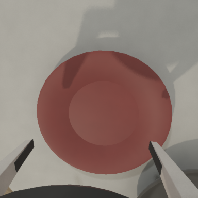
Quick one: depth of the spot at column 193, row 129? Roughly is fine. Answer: 18 centimetres
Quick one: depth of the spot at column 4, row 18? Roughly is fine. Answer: 16 centimetres
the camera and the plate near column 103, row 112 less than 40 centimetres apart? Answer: yes
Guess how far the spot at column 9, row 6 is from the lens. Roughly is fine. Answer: 16 centimetres
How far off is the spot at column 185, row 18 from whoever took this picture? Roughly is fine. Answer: 15 centimetres
